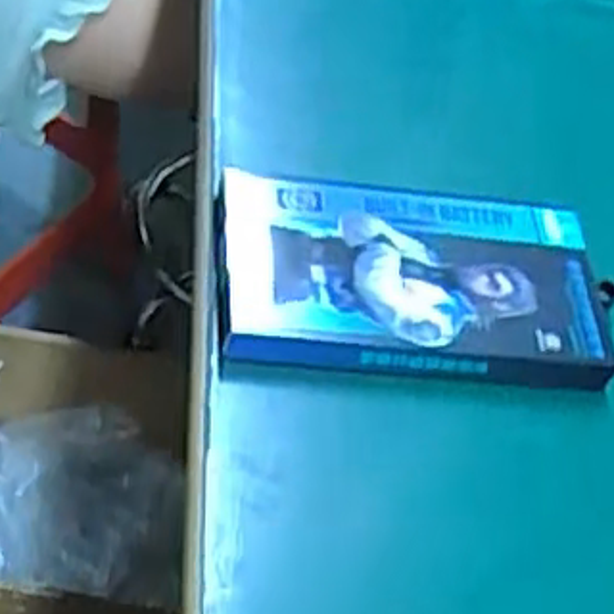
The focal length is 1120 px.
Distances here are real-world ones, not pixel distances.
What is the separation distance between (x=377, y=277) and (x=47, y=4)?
0.509 m

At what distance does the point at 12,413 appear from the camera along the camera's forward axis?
0.967m

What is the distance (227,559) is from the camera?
0.406 m

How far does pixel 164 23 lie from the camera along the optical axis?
1.035 meters

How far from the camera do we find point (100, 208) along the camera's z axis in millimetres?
1407

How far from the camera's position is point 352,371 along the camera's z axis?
1.538 feet

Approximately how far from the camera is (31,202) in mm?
1420

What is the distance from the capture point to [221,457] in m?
0.426

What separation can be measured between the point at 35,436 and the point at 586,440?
0.580m

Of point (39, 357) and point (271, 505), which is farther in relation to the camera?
point (39, 357)

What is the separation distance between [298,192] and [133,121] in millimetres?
905

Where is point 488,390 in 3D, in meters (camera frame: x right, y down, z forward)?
(0.075, 0.036, 0.481)

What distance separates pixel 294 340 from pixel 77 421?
1.717 feet

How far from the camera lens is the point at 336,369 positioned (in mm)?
468

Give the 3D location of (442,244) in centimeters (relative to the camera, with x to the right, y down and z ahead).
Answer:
(5.8, -2.6, 51.3)

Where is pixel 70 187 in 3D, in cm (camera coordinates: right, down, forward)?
(-30.2, -15.2, 142.8)

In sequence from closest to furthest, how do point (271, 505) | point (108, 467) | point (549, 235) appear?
1. point (271, 505)
2. point (549, 235)
3. point (108, 467)

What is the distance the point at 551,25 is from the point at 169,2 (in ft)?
1.415

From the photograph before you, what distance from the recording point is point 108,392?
978 millimetres

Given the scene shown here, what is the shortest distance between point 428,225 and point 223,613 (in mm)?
208

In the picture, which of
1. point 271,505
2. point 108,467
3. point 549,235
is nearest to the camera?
point 271,505
